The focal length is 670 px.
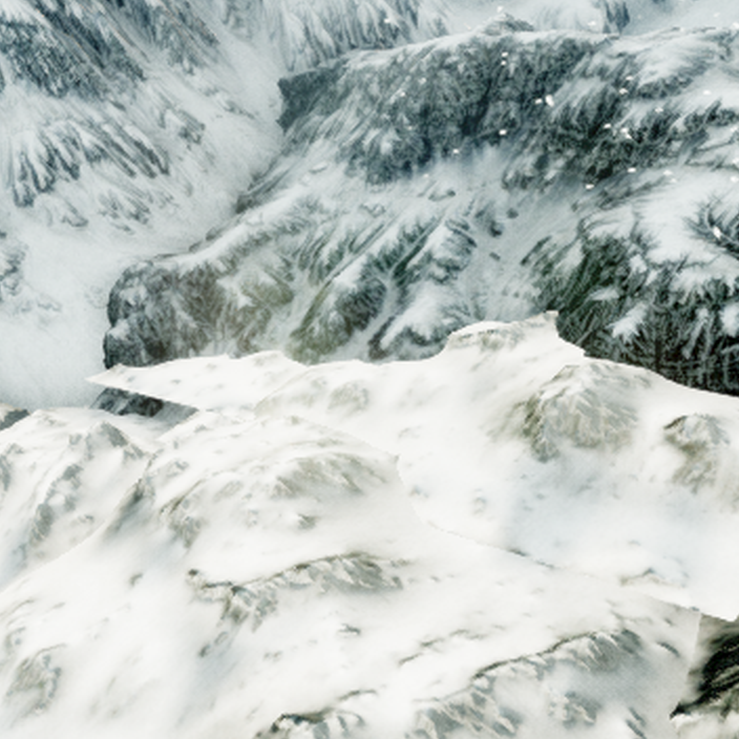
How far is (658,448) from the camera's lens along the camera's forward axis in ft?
22.5

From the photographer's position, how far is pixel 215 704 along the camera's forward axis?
545 centimetres

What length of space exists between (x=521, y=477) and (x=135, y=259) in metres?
10.2

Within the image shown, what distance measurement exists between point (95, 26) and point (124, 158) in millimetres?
3111

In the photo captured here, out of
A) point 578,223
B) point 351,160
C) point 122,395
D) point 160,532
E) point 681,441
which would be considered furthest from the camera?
point 351,160

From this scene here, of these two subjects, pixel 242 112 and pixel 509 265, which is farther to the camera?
pixel 242 112

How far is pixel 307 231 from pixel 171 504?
6872 mm

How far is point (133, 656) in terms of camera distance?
6181 mm

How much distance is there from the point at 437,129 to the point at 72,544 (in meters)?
9.64

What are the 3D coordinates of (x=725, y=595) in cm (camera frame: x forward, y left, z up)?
(549, -299, -191)

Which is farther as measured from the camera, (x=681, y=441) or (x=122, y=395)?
(x=122, y=395)

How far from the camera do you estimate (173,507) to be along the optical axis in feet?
25.4

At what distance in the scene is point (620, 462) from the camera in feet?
22.7

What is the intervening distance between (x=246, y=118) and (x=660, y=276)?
12.9 metres

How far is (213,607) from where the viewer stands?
6.33m

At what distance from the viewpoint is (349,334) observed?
35.9 feet

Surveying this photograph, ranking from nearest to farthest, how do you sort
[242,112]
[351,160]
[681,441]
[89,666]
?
[89,666] → [681,441] → [351,160] → [242,112]

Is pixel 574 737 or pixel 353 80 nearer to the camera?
pixel 574 737

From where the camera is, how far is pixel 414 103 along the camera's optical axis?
526 inches

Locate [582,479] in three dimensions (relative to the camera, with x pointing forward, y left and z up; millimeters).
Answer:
(6945, -2228, -1174)

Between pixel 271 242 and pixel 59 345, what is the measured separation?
179 inches

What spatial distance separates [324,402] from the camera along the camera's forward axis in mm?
9581

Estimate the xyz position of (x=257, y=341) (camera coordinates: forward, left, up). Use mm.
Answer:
(11802, 1960, 448)
